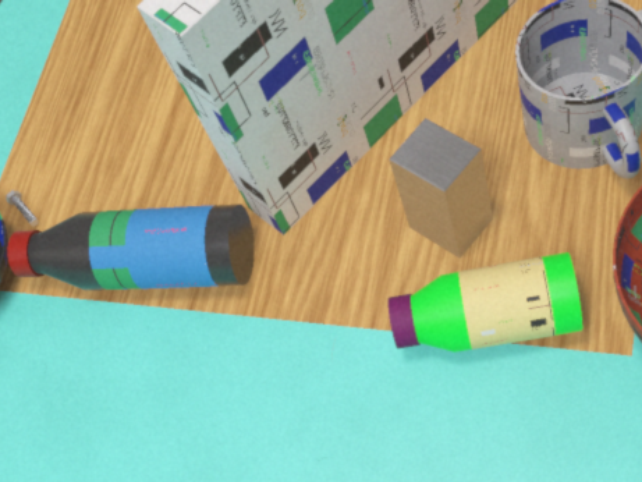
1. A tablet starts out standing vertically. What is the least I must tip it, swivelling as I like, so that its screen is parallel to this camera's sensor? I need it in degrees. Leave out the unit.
57
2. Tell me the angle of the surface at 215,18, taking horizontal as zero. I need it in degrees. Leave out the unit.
90
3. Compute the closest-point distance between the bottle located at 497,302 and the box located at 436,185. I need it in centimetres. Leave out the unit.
2.4
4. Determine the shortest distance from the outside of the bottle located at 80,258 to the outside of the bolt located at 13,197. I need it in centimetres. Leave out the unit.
2.6
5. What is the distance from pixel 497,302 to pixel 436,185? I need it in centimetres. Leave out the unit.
7.2
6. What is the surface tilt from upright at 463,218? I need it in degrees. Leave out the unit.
0
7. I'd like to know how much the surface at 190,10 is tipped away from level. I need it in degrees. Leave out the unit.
0
